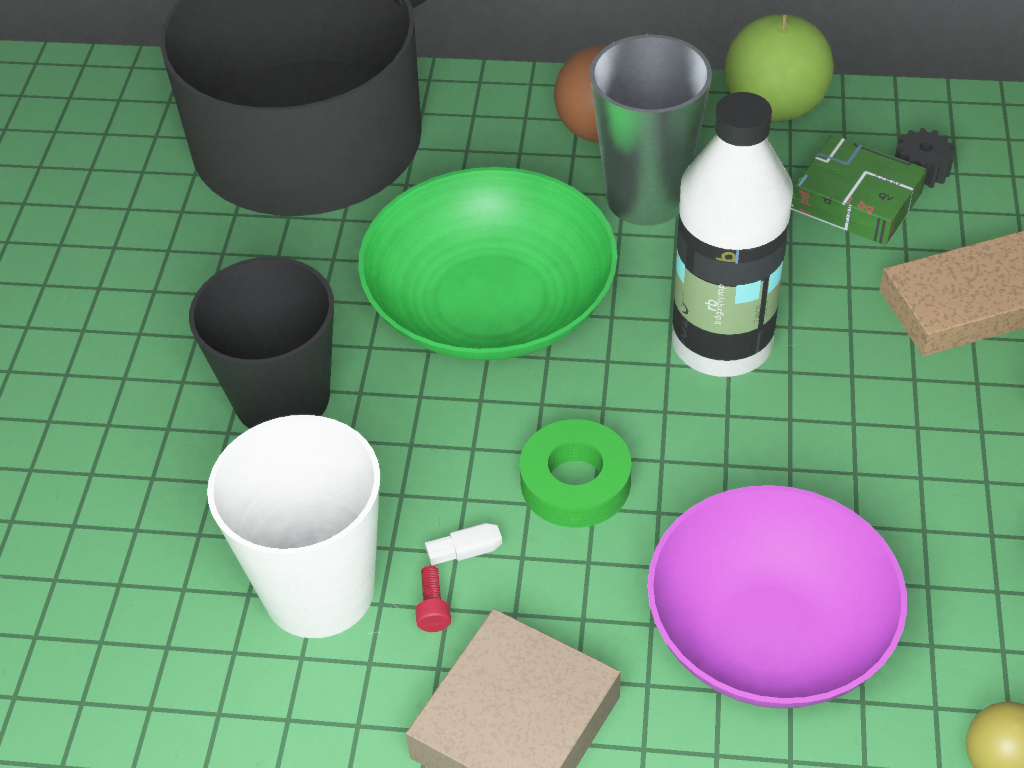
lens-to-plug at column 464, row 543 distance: 91 cm
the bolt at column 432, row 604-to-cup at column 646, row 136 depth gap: 14 cm
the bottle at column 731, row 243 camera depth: 91 cm
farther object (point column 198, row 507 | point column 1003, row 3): point column 1003, row 3
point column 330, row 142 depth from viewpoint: 105 cm
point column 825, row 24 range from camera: 146 cm
